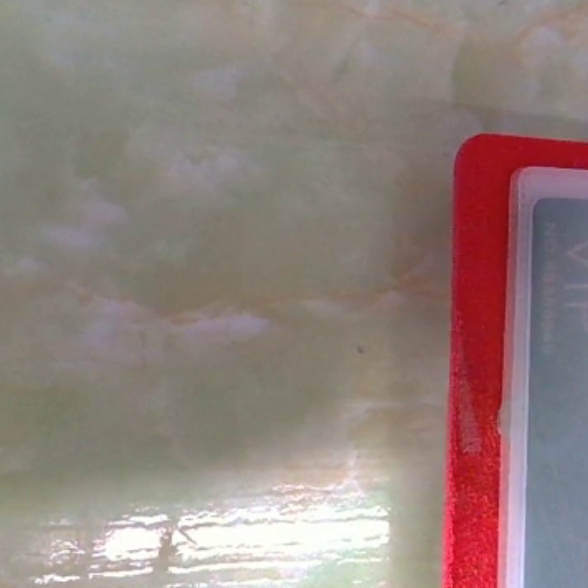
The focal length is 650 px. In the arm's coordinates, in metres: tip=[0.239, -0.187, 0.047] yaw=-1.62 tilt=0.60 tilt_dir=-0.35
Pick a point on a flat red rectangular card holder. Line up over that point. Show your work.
Flat red rectangular card holder: at (478, 379)
Spot straight below the gripper: (251, 369)
Offset right in the picture ≈ 0.044 m
Offset up in the picture ≈ -0.002 m
Picture right, in the arm's axes = (cos(yaw), sin(yaw)) = (cos(-1.62), sin(-1.62)) = (-0.049, -0.999)
Picture up, in the arm's axes = (-sin(yaw), cos(yaw)) = (0.999, -0.049)
Move = offset right · picture right + offset up · picture up = 0.044 · (-0.049, -0.999) + (-0.002) · (0.999, -0.049) = (-0.004, -0.044) m
Target = tip + move = (0.239, -0.187) + (-0.004, -0.044) = (0.235, -0.231) m
Distance to move = √((-0.004)² + (-0.044)²) = 0.044 m
Lined up already (within 0.02 m)? 0.044 ≥ 0.02, so no
